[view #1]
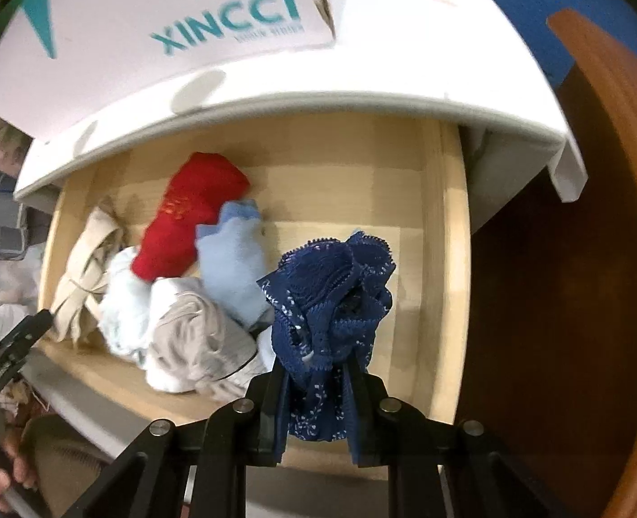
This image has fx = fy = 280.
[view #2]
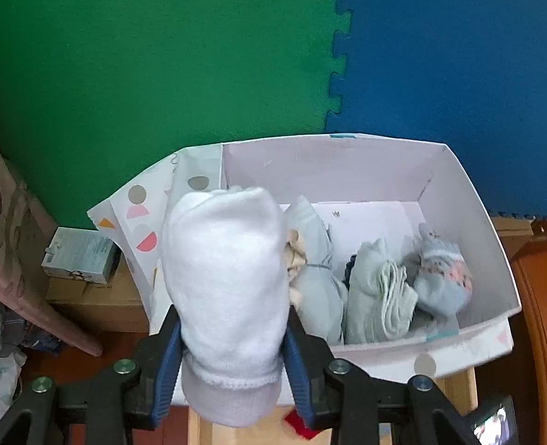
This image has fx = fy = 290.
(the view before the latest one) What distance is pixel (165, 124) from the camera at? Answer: roughly 0.111 m
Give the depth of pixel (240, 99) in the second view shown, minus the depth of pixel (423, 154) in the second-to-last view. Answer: 0.229 m
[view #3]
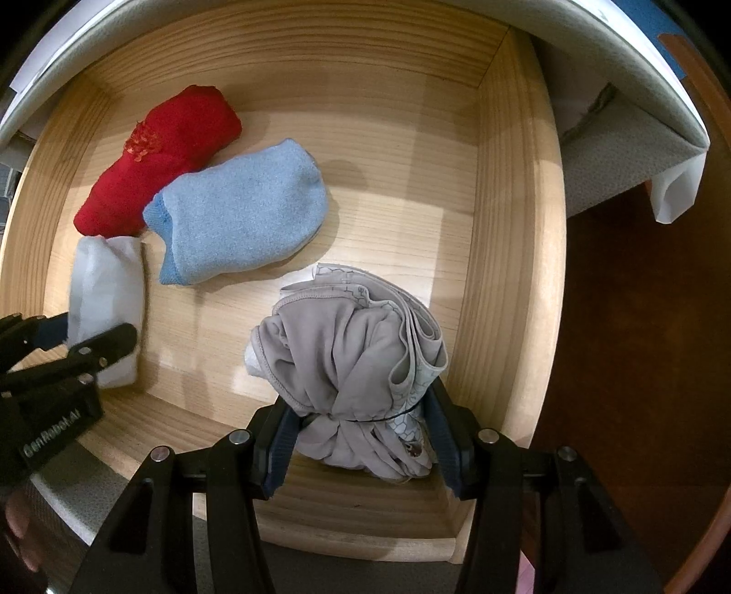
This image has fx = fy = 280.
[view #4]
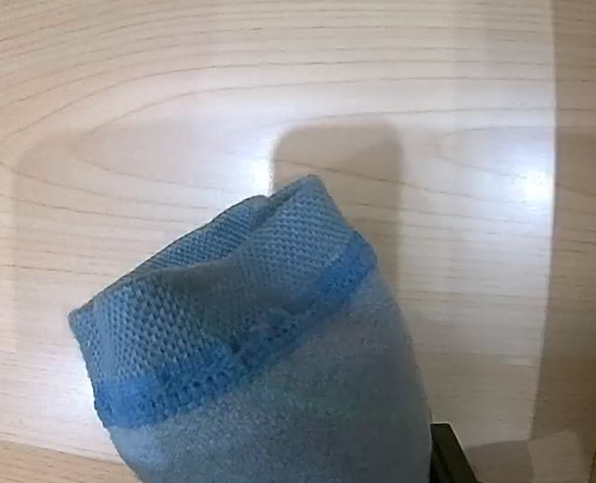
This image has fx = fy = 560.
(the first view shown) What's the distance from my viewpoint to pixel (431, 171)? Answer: roughly 0.178 m
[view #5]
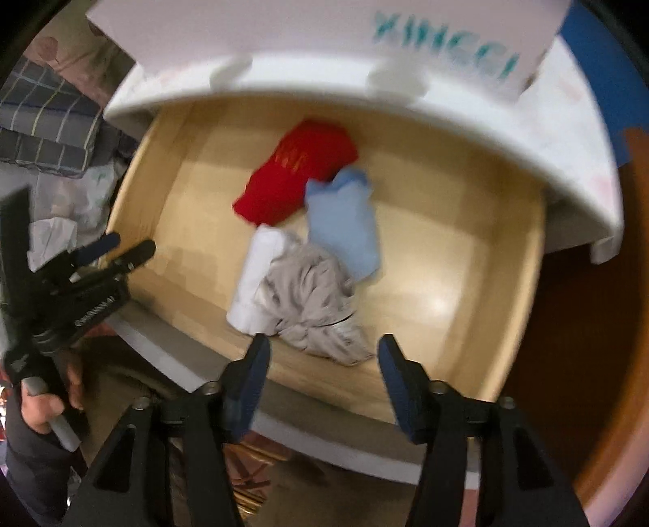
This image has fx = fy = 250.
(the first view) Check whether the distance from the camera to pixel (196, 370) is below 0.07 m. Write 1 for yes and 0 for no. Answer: 0
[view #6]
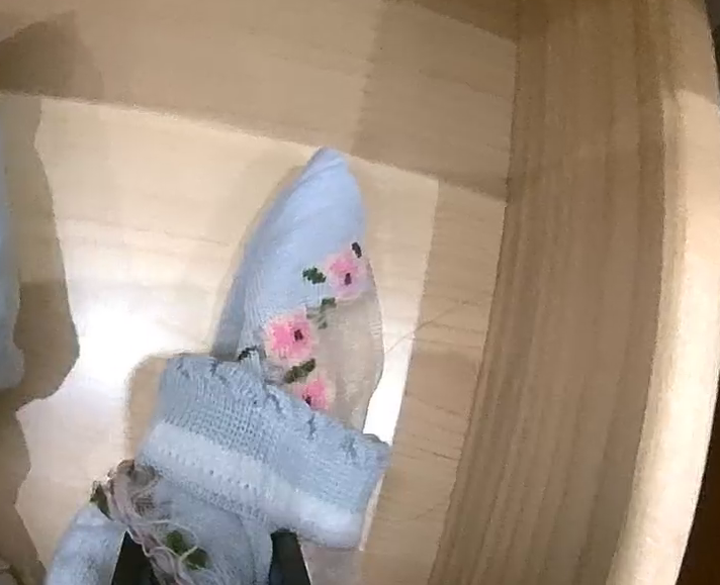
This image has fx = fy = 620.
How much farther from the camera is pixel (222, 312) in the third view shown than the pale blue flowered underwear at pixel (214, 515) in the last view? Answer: 0.050 m
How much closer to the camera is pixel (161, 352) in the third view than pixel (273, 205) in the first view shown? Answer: 0.092 m
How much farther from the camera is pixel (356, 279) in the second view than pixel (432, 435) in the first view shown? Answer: 0.202 m
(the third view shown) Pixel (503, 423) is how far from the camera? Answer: roughly 0.084 m
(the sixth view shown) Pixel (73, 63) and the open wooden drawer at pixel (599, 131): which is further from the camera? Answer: pixel (73, 63)
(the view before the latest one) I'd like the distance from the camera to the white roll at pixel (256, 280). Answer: roughly 0.190 m
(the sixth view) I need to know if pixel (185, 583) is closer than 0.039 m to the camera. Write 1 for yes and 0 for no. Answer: 0
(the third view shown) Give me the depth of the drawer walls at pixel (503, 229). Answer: roughly 0.111 m
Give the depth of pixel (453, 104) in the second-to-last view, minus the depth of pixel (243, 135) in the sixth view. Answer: -0.059 m
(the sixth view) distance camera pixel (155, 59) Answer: roughly 0.150 m
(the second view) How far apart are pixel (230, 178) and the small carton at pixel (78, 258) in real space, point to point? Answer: roughly 0.463 m
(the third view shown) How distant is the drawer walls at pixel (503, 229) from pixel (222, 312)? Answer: roughly 0.155 m
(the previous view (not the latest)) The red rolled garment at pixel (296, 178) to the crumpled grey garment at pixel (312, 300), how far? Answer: roughly 0.115 m
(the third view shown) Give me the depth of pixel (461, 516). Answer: roughly 0.087 m
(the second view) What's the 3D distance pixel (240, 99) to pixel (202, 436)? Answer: roughly 0.501 m
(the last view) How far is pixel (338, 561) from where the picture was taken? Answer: roughly 0.112 m
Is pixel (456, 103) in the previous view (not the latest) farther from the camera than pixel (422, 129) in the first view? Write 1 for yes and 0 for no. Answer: 0
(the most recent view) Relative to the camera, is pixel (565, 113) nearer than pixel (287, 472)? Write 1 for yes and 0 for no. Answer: 0
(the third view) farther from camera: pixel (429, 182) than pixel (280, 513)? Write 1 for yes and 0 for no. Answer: 1
